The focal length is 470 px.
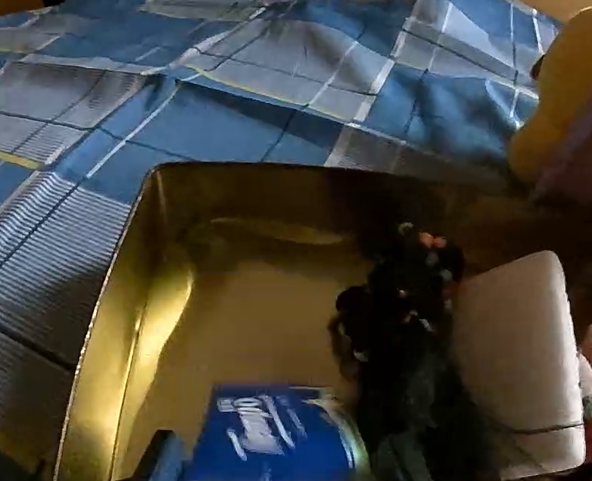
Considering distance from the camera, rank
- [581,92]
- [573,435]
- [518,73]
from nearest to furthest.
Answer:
[573,435] < [581,92] < [518,73]

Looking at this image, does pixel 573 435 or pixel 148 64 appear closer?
pixel 573 435

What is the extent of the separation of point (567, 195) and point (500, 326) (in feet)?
0.387

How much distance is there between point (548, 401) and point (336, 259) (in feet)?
0.438

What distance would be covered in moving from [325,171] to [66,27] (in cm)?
43.4

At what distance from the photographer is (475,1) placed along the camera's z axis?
21.30 inches

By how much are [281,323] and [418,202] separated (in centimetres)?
9.3

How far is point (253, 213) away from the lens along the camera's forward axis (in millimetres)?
240

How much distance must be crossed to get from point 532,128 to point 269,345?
259 mm

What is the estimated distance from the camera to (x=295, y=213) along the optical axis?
0.240m

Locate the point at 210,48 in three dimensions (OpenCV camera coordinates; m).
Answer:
(-0.079, -0.188, 0.417)

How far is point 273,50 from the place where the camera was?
42.5cm

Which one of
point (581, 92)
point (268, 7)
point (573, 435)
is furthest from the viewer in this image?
point (268, 7)

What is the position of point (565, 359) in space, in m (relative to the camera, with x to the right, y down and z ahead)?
(0.103, 0.041, 0.152)

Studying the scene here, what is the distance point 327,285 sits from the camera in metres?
0.236

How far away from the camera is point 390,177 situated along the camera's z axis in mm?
225

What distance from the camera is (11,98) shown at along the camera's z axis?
340 millimetres

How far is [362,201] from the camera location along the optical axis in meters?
0.235

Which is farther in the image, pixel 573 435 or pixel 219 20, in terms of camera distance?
pixel 219 20

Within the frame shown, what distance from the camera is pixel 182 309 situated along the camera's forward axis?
21.6cm

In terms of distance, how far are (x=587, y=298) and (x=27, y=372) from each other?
315mm

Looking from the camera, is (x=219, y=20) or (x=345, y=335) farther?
(x=219, y=20)

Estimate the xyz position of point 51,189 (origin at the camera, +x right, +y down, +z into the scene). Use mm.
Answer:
(-152, -37, 262)
